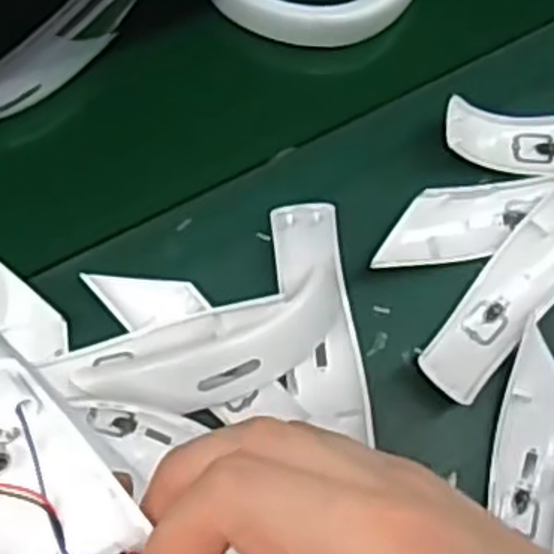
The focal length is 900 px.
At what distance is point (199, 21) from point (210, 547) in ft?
1.941

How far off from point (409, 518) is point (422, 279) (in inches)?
16.90

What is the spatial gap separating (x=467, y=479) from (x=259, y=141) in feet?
1.094

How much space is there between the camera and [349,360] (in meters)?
0.605

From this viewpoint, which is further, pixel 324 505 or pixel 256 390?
pixel 256 390

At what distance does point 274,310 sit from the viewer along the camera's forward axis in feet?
1.891

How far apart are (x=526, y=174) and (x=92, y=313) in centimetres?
32.0

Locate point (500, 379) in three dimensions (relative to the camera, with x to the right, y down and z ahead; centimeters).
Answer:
(14.7, 6.7, 60.2)

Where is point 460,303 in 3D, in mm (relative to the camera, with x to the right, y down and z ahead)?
(126, 18, 626)

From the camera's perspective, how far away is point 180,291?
0.614 m

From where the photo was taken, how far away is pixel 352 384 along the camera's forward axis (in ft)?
1.964

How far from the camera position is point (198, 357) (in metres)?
0.578

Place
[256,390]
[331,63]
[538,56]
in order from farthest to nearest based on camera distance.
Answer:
[331,63]
[538,56]
[256,390]

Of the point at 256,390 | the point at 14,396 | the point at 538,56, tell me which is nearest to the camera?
the point at 14,396

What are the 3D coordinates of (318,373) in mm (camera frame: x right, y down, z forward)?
(27, 65, 610)

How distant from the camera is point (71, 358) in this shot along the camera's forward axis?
0.591m

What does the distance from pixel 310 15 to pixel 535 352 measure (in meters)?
0.288

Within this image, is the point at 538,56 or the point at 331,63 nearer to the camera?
the point at 538,56

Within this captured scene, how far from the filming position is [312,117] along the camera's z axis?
0.761 m

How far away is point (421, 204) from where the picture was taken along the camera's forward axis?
631 millimetres

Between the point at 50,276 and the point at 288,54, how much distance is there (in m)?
0.277

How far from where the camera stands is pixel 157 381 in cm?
57.6

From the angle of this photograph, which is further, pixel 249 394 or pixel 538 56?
pixel 538 56
